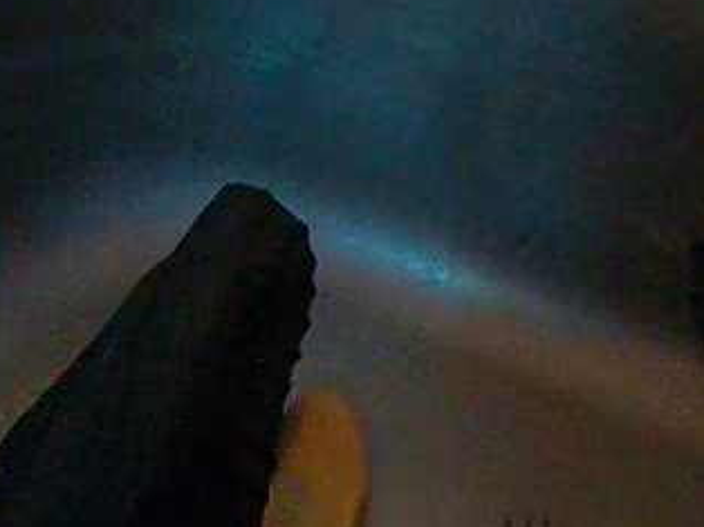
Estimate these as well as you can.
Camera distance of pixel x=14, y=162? About 296 millimetres from the camera.
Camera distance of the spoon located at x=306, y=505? I'd estimate 280 millimetres.
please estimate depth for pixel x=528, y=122 281 millimetres.
